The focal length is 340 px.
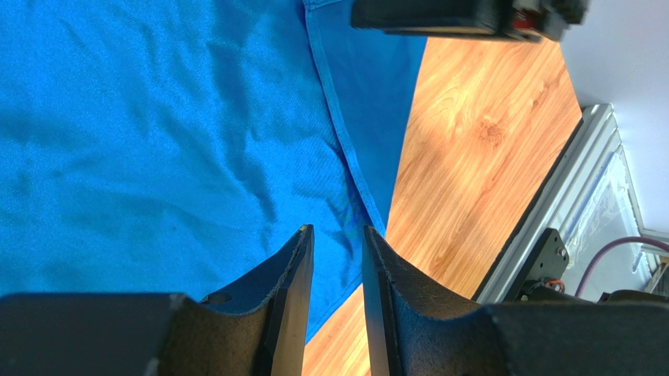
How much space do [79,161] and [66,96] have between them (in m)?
0.031

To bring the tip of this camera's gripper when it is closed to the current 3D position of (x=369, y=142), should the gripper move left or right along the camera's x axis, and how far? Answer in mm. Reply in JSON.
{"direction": "right", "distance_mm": 24}

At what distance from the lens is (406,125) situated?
0.910ft

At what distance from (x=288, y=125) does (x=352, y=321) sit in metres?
0.160

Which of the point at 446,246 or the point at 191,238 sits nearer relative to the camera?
the point at 191,238

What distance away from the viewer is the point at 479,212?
34.3 centimetres

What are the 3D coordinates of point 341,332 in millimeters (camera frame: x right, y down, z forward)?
(2, 110, 265)

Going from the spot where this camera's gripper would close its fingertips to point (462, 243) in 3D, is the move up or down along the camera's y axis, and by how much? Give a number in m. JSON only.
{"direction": "down", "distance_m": 0.032}

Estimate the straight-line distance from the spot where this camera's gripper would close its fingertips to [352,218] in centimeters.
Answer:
10.9

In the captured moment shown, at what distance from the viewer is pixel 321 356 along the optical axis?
25.7cm

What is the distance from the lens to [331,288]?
0.254 m

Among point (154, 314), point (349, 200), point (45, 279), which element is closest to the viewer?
point (154, 314)

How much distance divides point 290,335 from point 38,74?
0.561 feet

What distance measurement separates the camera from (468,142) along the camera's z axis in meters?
0.321

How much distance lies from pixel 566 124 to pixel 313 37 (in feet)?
1.173

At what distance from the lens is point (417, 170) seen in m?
0.290

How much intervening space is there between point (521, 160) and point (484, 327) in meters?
0.392

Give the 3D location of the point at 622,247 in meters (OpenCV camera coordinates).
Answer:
(0.464, 0.092, 0.550)

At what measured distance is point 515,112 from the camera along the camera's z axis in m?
0.356

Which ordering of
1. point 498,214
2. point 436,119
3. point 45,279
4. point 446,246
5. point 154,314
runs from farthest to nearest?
point 498,214, point 446,246, point 436,119, point 45,279, point 154,314

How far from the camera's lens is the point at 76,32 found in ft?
0.524

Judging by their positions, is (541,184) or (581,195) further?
(581,195)

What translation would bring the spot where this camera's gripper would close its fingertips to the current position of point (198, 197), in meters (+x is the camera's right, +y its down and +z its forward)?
(-0.081, -0.015, 0.049)

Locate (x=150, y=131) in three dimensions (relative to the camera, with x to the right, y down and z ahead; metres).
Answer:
(-0.102, -0.032, 0.181)

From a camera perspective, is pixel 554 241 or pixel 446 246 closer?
pixel 446 246

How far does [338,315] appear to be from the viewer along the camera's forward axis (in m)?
0.262

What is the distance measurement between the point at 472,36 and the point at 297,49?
0.357 ft
